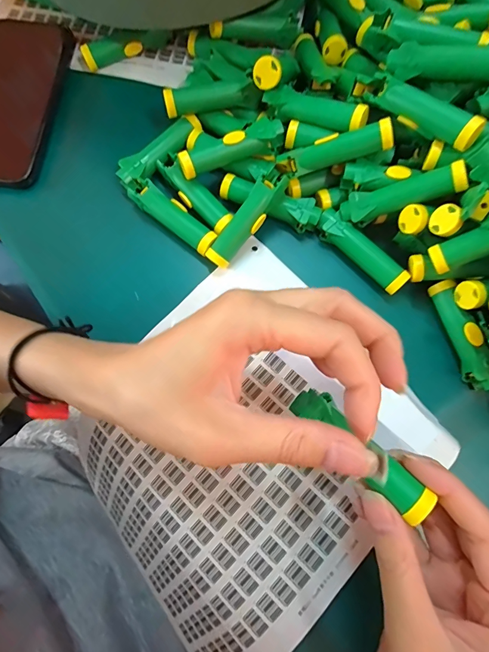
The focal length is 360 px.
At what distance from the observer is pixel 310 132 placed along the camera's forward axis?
0.273 metres

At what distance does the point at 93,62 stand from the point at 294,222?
0.239m

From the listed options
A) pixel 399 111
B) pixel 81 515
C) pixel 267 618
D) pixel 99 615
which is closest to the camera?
pixel 267 618

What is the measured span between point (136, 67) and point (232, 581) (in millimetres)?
426

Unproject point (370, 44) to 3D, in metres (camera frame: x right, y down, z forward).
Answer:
(0.094, -0.211, 0.267)

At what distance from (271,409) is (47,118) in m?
0.337

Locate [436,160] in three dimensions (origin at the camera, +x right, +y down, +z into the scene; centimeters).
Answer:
(13.0, -11.3, 24.1)

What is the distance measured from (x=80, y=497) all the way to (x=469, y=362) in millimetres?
357

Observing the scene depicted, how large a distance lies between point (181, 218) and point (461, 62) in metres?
0.220

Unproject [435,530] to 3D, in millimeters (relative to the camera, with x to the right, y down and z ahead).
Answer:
(101, 108, 187)

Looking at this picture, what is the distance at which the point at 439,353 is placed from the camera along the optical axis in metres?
0.268

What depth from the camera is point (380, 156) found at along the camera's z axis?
26.3cm

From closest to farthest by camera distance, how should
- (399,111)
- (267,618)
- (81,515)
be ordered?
(267,618), (399,111), (81,515)

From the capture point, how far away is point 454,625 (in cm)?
15.8

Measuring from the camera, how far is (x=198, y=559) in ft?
0.774

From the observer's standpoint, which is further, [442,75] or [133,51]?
[133,51]

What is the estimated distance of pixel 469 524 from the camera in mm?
162

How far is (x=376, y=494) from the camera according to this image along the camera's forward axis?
17.5 cm

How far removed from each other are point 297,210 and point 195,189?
83 millimetres

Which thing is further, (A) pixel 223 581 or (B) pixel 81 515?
(B) pixel 81 515

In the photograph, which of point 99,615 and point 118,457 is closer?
point 118,457

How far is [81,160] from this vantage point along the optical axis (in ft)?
1.059

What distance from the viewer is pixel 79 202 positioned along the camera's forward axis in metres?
0.336
